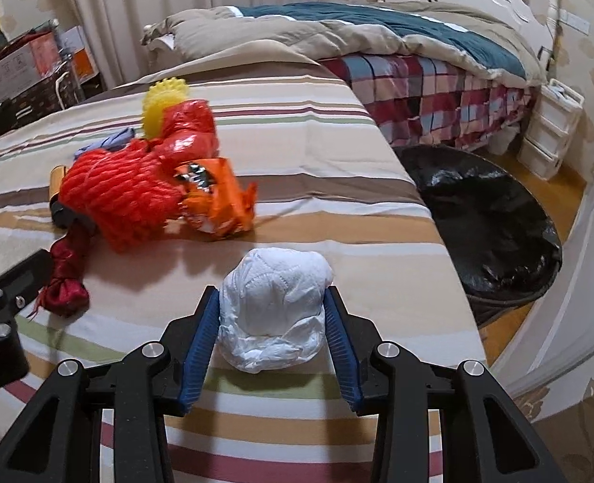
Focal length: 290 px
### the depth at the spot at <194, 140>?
Close to 18.9 cm.

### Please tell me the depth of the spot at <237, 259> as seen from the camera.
It's roughly 16.0 cm from the lens.

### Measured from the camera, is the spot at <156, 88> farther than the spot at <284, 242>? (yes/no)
yes

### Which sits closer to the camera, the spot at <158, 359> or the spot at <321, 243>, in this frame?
The spot at <158, 359> is nearer.

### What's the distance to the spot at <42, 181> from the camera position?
Approximately 22.1 cm.

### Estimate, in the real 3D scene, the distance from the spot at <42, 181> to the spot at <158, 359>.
About 29.2 cm apart.

